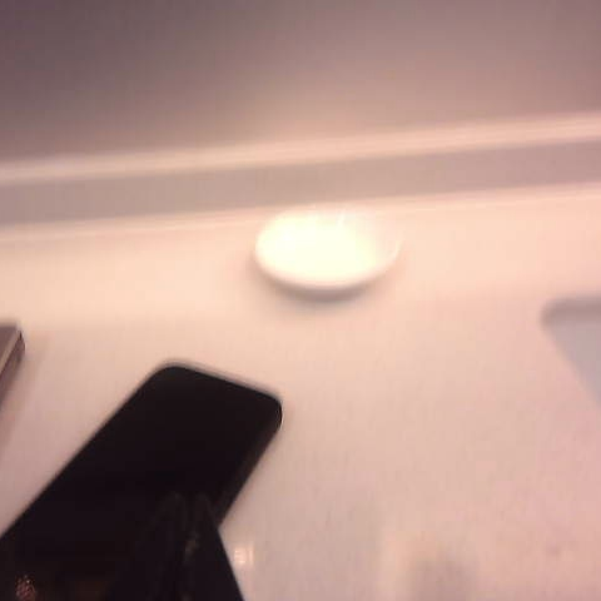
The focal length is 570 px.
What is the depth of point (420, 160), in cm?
47.9
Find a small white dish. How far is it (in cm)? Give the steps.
Location: (324, 248)
Endpoints: (253, 253), (397, 253)
Size in pixels = 397 - 253 = 144 px
True size ≈ 10.4 cm
Depth = focal length × true size / size in pixels = 570 × 10.4 / 144 = 41.2 cm
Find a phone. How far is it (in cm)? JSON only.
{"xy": [160, 451], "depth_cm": 27.9}
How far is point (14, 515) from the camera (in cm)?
26.6
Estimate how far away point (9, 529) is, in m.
0.250
